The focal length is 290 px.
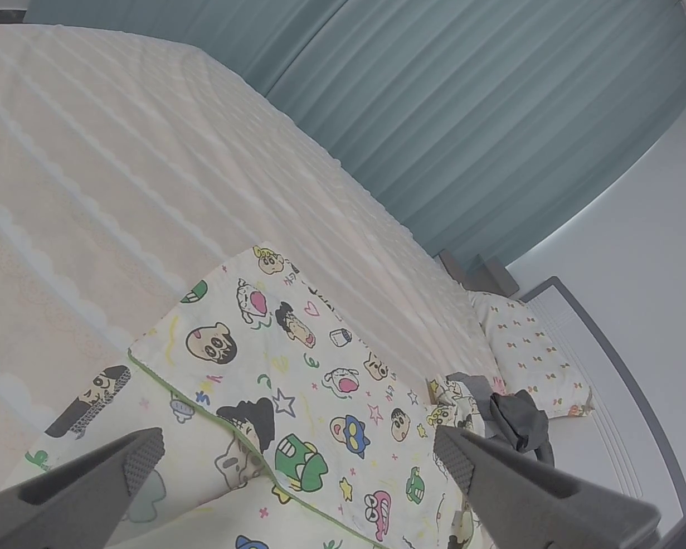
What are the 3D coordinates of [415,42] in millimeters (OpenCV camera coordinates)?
(361, -1043, 1104)

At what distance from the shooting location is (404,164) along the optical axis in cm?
143.6

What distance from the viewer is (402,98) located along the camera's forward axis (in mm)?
1254

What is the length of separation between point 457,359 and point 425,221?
3.493ft

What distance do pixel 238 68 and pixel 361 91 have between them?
58.0 centimetres

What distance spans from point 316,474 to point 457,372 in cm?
52.6

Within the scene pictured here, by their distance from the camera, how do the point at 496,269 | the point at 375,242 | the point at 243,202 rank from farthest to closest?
the point at 496,269
the point at 375,242
the point at 243,202

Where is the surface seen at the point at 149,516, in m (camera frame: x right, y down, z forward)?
(-0.103, 0.137, 0.107)

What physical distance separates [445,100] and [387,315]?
1234 mm

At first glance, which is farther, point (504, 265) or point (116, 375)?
point (504, 265)

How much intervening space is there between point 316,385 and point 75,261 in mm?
249

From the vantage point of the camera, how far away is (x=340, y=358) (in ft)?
1.130

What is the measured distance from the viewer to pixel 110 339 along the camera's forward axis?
15.7 cm

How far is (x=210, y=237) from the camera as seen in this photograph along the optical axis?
0.999 ft

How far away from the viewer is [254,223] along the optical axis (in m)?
0.391

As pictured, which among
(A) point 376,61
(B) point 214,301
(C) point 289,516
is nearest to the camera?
(C) point 289,516

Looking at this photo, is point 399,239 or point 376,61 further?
point 376,61

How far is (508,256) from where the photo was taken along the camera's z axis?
1.755 metres

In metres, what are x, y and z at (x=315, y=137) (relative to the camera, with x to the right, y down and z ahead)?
(-0.122, -0.671, 1.347)

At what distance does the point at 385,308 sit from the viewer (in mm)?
551

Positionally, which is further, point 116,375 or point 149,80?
point 149,80

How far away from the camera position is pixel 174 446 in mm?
147

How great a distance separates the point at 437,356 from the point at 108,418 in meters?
0.594
